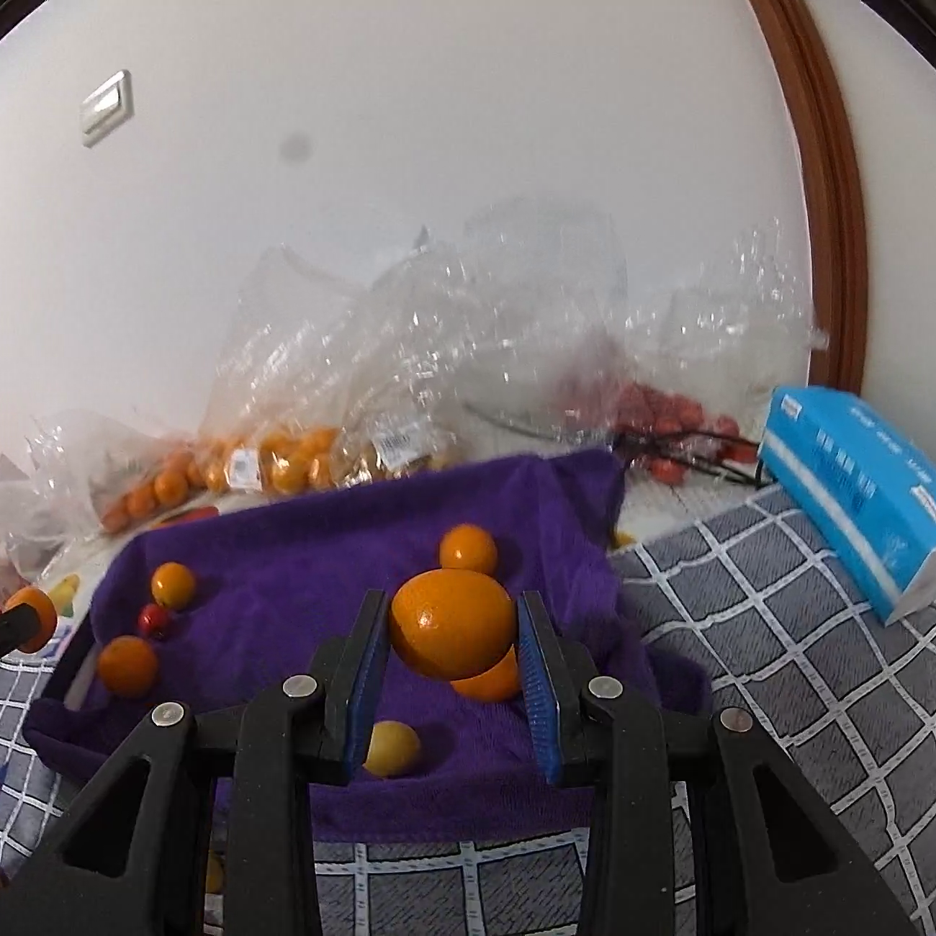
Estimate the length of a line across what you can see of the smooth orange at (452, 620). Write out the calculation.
Physical size ≈ 2.8 cm
Opposite edges: (451, 568), (455, 680)
Size in pixels = √((455 - 451)² + (680 - 568)²) = 112 px
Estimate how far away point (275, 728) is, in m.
0.062
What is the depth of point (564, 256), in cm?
21.5
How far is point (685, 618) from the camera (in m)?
0.194
